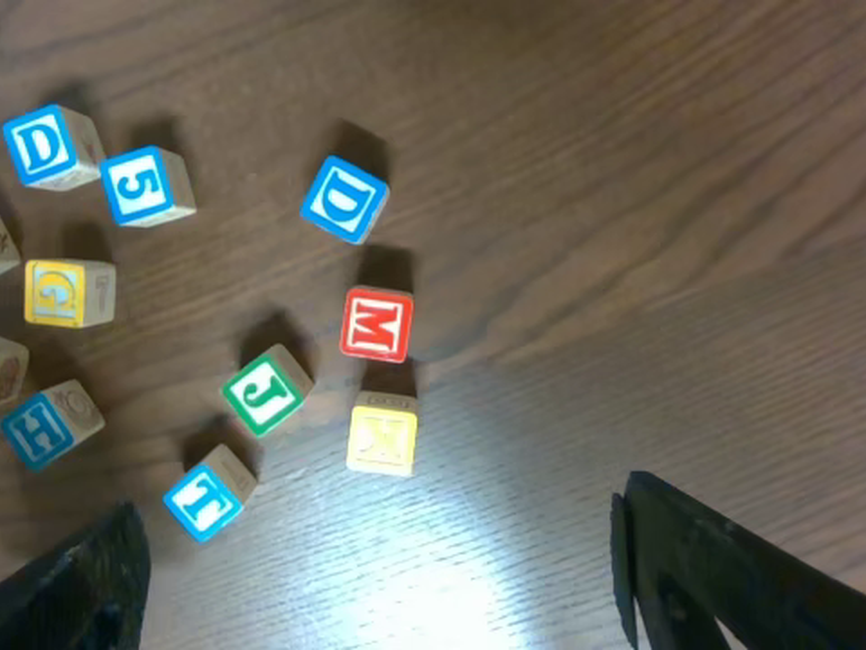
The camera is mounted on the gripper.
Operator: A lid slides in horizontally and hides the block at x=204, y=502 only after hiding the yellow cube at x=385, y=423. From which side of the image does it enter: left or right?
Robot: Right
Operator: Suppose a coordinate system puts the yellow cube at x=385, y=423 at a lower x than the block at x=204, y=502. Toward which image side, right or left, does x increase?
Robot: Left
